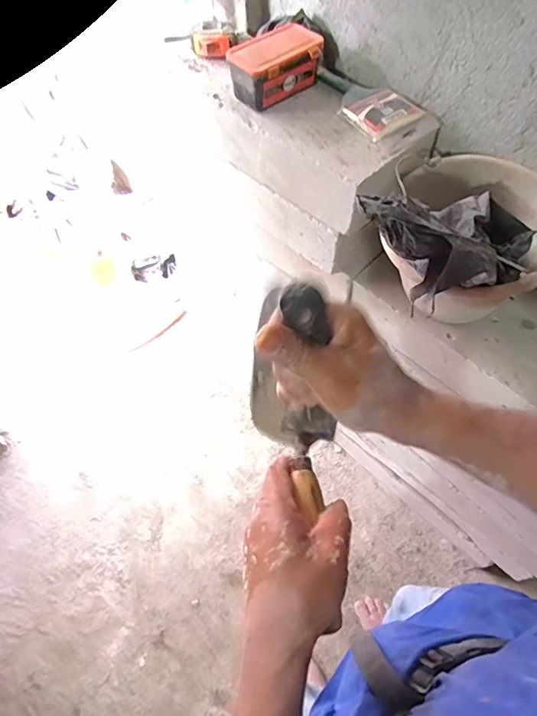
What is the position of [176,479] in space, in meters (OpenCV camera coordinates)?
(-0.269, 0.354, 1.351)

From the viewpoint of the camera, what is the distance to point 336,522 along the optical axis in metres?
0.352

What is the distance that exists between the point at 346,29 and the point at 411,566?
3.942 feet

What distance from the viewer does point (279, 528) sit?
333 millimetres

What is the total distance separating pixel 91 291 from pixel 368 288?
1.154 metres

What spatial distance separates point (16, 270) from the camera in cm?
160.8

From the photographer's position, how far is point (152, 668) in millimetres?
1121

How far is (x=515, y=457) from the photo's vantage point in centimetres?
31.9

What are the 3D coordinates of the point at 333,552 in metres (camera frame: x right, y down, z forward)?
(0.046, 0.138, 0.328)

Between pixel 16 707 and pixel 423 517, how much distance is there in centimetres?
109.5

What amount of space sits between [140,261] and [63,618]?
43.89 inches

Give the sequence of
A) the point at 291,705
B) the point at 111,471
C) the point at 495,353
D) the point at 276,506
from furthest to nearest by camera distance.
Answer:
the point at 111,471 > the point at 495,353 > the point at 276,506 > the point at 291,705

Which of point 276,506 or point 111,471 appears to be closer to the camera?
point 276,506

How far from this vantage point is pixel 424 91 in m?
0.726

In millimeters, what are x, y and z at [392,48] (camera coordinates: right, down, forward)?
(193, -480, 718)

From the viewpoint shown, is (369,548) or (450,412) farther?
(369,548)

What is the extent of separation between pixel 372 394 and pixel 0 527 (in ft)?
4.521

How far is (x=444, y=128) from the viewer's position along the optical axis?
0.745m

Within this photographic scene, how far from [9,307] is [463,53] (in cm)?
150.5

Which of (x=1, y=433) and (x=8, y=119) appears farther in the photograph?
(x=8, y=119)

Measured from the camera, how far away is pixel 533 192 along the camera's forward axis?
0.675 meters

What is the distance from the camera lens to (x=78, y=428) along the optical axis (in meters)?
1.463

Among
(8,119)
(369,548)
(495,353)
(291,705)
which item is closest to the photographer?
(291,705)
